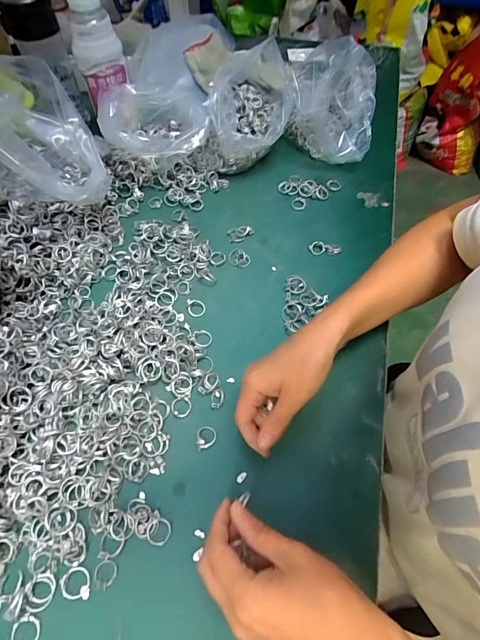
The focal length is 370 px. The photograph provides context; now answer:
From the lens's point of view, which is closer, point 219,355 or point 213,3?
point 219,355

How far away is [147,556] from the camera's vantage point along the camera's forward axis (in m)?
0.320

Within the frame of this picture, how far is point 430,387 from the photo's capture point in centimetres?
25.6

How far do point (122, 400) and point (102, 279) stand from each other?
6.88 inches

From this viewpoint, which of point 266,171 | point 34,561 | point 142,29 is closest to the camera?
point 34,561

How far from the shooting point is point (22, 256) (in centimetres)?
42.8

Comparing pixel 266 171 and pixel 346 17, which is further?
pixel 346 17

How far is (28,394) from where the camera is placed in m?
0.379

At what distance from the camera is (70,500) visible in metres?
0.339

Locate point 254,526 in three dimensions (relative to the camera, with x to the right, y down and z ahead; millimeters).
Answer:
(10, 145, 267)

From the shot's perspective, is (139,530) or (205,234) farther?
(205,234)

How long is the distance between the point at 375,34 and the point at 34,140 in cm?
144.8

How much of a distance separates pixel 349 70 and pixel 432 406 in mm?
520

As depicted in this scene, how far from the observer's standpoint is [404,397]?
0.328 m

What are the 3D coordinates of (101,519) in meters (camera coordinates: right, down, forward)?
(-0.119, 0.171, 0.323)

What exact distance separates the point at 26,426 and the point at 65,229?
0.823 feet

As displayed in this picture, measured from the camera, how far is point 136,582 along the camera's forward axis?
31.1 centimetres

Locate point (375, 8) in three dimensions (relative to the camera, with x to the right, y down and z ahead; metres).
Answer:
(0.484, -1.117, 1.332)

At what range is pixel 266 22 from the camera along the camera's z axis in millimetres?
1419

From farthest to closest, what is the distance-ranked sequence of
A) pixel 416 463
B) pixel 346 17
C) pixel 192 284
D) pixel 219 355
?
pixel 346 17 → pixel 192 284 → pixel 219 355 → pixel 416 463

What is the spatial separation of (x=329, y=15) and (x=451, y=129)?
0.685 m

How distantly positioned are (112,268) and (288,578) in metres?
0.392

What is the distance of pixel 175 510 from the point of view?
1.116 feet
